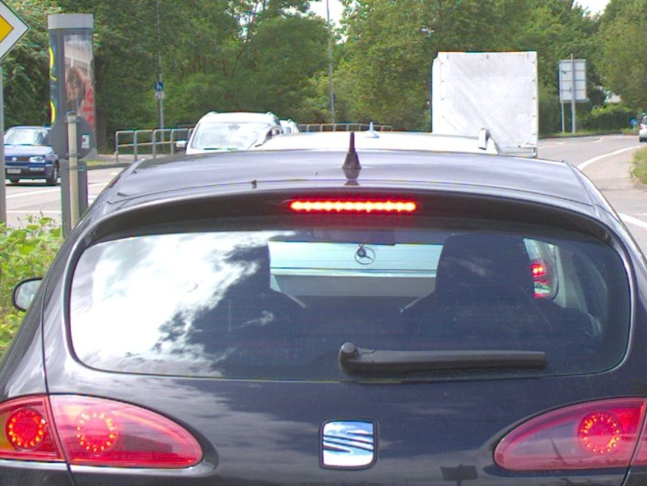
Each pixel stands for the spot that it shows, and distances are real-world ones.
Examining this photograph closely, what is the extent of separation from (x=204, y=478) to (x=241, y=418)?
0.19m

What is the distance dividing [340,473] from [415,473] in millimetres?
146

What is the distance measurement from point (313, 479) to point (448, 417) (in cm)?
30

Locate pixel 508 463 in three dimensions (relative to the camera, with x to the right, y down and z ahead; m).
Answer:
(0.35, 0.41, 4.81)

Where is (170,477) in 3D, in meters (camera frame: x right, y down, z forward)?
(-0.30, 0.45, 4.95)

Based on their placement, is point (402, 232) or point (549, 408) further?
point (402, 232)

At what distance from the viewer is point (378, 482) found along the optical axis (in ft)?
15.6

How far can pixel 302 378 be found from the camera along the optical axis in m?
5.30

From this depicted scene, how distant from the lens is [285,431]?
4.98m

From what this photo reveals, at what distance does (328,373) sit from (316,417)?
1.84 ft

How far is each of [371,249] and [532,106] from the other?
166ft

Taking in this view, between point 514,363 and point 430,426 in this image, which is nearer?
point 430,426

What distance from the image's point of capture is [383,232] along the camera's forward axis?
523cm

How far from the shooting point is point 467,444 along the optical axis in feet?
15.6

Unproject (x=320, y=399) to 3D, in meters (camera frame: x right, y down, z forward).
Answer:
(-0.01, 0.29, 4.81)

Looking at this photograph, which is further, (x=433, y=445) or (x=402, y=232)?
(x=402, y=232)

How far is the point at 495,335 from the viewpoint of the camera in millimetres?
5432

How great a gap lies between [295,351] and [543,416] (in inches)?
32.3

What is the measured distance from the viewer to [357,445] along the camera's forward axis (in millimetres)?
4844

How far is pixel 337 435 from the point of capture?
4845 millimetres

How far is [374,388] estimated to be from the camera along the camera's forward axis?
16.0 ft
